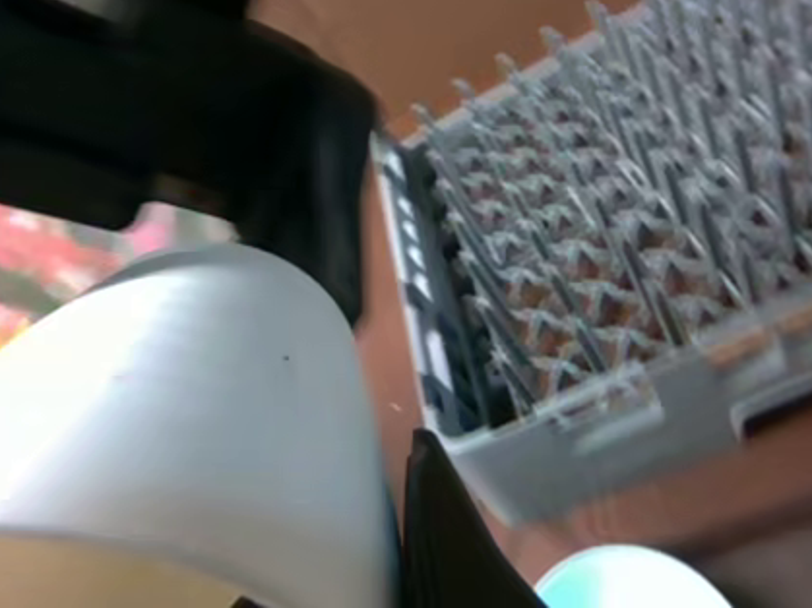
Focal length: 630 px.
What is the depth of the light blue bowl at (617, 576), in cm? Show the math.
Real span ≈ 8.1 cm
Edges: (543, 577), (702, 577)
Span in pixels = 702 − 543 = 159 px
Depth = focal length × real span / span in pixels = 630 × 8.1 / 159 = 32.1 cm
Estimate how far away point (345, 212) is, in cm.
14.9
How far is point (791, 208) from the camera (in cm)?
45.6
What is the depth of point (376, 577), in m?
0.061
